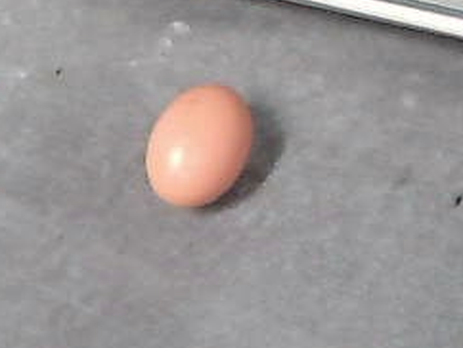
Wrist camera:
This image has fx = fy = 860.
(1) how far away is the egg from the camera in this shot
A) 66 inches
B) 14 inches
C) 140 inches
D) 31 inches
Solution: B
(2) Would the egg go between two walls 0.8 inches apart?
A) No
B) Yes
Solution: A
